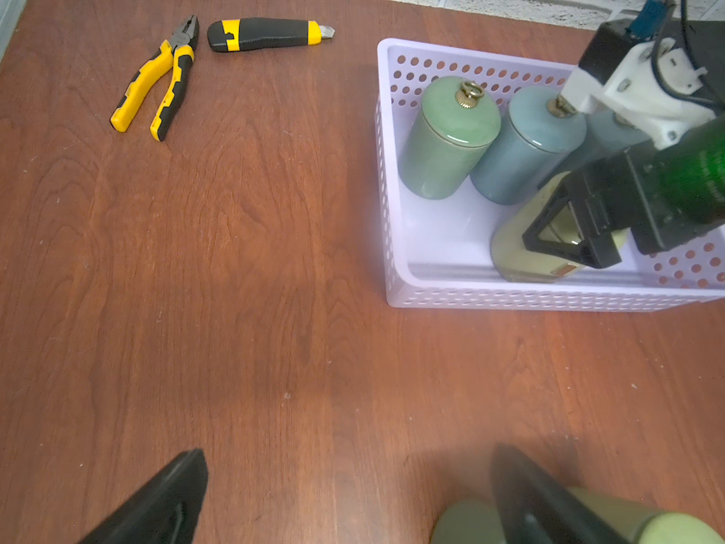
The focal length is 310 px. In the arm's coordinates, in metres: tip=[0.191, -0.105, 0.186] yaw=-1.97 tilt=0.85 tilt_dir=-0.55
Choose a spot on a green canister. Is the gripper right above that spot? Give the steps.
Green canister: at (457, 125)
Going straight down, the gripper lands at: (317, 428)
Gap right in the picture ≈ 0.113 m
Gap up in the picture ≈ 0.239 m
Picture right, in the arm's axes = (cos(yaw), sin(yaw)) = (cos(-1.97), sin(-1.97)) = (-0.389, -0.921)
Picture up, in the arm's axes = (-sin(yaw), cos(yaw)) = (0.921, -0.389)
Move = gap right × picture right + gap up × picture up = 0.113 × (-0.389, -0.921) + 0.239 × (0.921, -0.389) = (0.176, -0.197) m
Target = tip + move = (0.191, -0.105) + (0.176, -0.197) = (0.367, -0.302) m
Distance to move = √(0.176² + (-0.197)²) = 0.264 m
Lined up (within 0.02 m)? 0.264 ≥ 0.02, so no
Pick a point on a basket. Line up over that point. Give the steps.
Basket: at (662, 278)
Going straight down, the gripper lands at: (317, 428)
Gap right in the picture ≈ 0.377 m
Gap up in the picture ≈ 0.138 m
Picture right, in the arm's axes = (cos(yaw), sin(yaw)) = (cos(-1.97), sin(-1.97)) = (-0.389, -0.921)
Picture up, in the arm's axes = (-sin(yaw), cos(yaw)) = (0.921, -0.389)
Move = gap right × picture right + gap up × picture up = 0.377 × (-0.389, -0.921) + 0.138 × (0.921, -0.389) = (-0.020, -0.401) m
Target = tip + move = (0.191, -0.105) + (-0.020, -0.401) = (0.171, -0.506) m
Distance to move = √((-0.020)² + (-0.401)²) = 0.401 m
Lined up before the move (within 0.02 m)? 0.401 ≥ 0.02, so no
